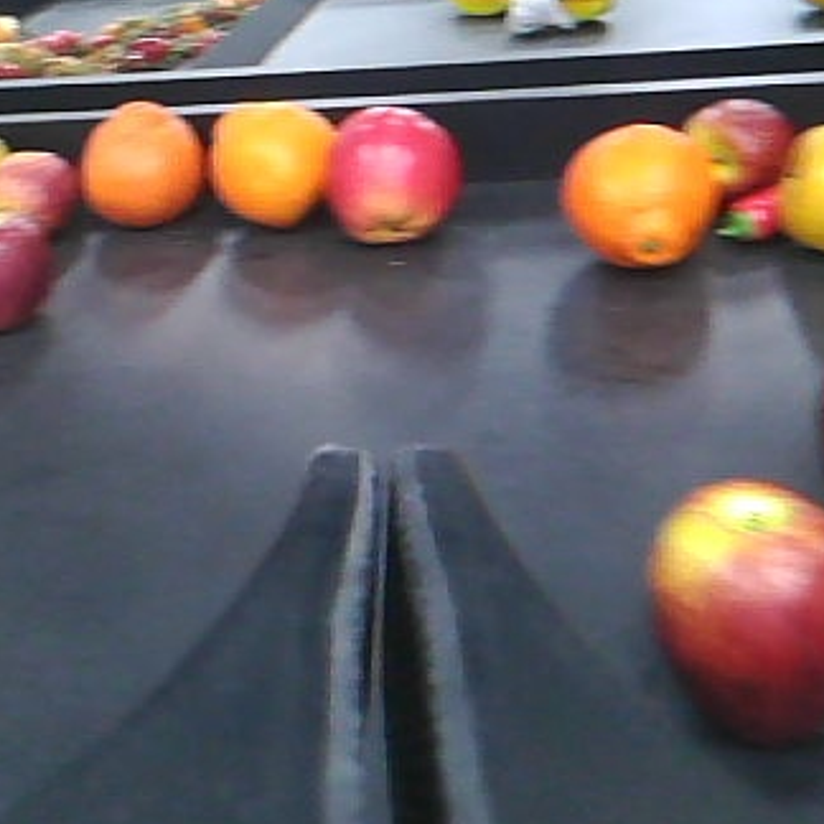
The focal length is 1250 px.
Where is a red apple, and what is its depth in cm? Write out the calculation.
Position in the image: (761, 586)
Endpoints: (711, 719), (800, 495)
Span in pixels = √((800 - 711)² + (719 - 495)²) = 241 px
Actual span ≈ 8.4 cm
Depth = focal length × actual span / span in pixels = 1250 × 8.4 / 241 = 43.6 cm
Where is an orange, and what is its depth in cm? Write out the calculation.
Position in the image: (637, 184)
Endpoints: (560, 194), (718, 194)
Span in pixels = 718 - 560 = 158 px
Actual span ≈ 9.9 cm
Depth = focal length × actual span / span in pixels = 1250 × 9.9 / 158 = 78.3 cm
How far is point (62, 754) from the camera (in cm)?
47.8
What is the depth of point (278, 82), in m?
1.110
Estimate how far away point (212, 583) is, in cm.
56.4
